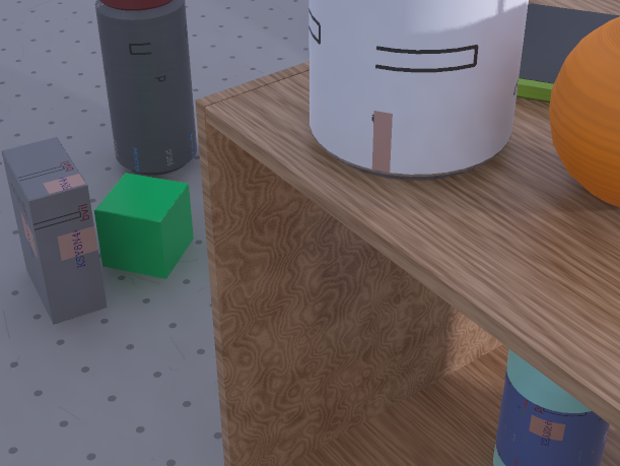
Question: The spot at pixel 159,10 and the box @ 56,228: which is further from the camera? Reply in plain English.
Answer: Depth comparison of the spot at pixel 159,10 and the box @ 56,228: the farther is the spot at pixel 159,10.

Question: how far is it the cube @ 144,224 to the jar @ 146,66
Report lengths in mm. Reply in plain English.
Answer: The Euclidean distance from the cube @ 144,224 to the jar @ 146,66 measures 134 mm.

Question: For the jar @ 146,66 and the spot at pixel 589,421, whose distance to the camera is larger? Reply in plain English.
Answer: For the jar @ 146,66 versus the spot at pixel 589,421, the deeper object is the jar @ 146,66.

Question: What's the additional depth of the spot at pixel 137,106 compared with the spot at pixel 36,264? Report lengths in mm. Reply in plain English.
Answer: Relative to the camera, the spot at pixel 137,106 is deeper than the spot at pixel 36,264 by 109 mm.

Question: Is the cube @ 144,224 farther from the camera than the spot at pixel 393,425, or is it the other way around? Reply in plain English.
Answer: Of the cube @ 144,224 and the spot at pixel 393,425, the more distant from the viewpoint is the cube @ 144,224.

Question: Which of these two is further from the camera: the spot at pixel 587,264, the spot at pixel 274,304? Reply in plain English.
Answer: Checking the spot at pixel 587,264 against the spot at pixel 274,304, the farther from the camera turns out to be the spot at pixel 274,304.

Question: Can you estimate how far the spot at pixel 137,106 is from the box @ 56,228? Report lengths in mm. Reply in plain English.
Answer: Measured in 3D, the distance from the box @ 56,228 to the spot at pixel 137,106 is 168 mm.

